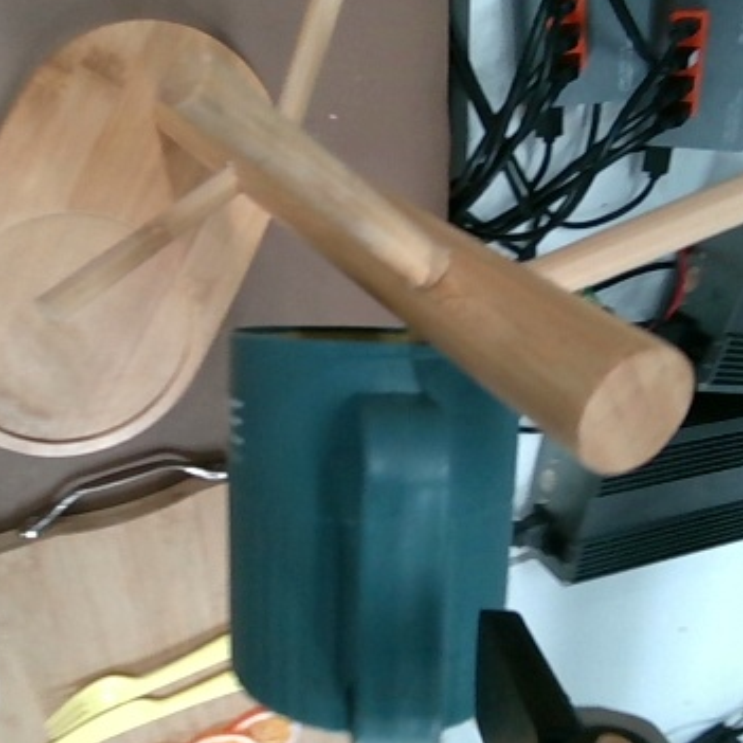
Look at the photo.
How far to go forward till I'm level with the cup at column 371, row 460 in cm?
0.9 cm
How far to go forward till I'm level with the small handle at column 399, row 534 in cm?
1.0 cm
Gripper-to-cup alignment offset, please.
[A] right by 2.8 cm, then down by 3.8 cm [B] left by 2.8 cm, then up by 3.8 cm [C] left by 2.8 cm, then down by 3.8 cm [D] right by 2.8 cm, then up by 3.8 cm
D
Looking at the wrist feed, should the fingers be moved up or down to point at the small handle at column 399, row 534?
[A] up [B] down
A
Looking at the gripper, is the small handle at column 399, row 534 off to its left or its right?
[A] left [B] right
B
